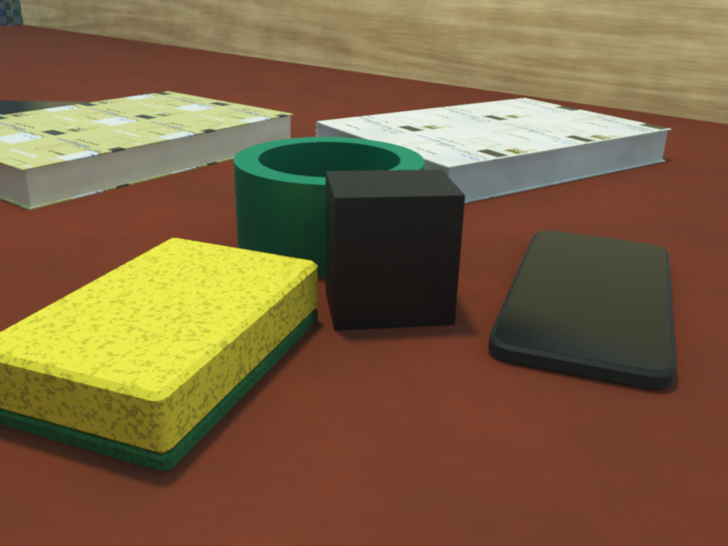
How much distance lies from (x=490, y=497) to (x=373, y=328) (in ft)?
0.363

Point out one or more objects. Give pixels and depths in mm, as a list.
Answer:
- sponge (154, 349): 234 mm
- block (392, 248): 297 mm

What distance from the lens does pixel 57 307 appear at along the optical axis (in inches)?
10.24

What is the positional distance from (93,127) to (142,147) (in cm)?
7.1

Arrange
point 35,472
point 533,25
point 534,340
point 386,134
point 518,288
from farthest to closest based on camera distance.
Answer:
point 533,25 > point 386,134 > point 518,288 > point 534,340 > point 35,472

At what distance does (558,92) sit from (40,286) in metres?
0.676

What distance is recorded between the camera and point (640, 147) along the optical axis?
0.570 metres

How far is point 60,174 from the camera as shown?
1.497ft

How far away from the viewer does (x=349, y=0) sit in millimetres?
1015

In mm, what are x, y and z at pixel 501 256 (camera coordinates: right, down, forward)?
(75, -9, 392)

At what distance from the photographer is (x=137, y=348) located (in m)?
0.234

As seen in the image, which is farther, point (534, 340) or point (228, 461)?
point (534, 340)

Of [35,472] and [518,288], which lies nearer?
[35,472]

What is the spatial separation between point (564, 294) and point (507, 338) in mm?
54

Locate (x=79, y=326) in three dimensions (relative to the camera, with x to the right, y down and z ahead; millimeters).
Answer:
(-97, 18, 247)

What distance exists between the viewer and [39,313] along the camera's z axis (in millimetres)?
255

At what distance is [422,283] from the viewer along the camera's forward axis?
1.001ft

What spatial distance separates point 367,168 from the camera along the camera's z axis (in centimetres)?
42.2
